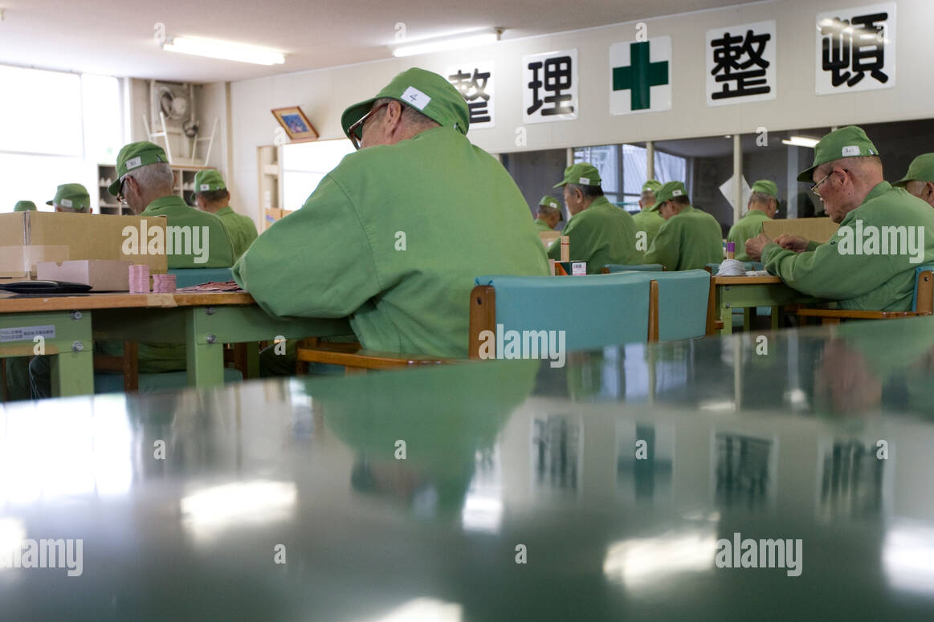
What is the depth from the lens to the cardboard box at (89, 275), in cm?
242.0
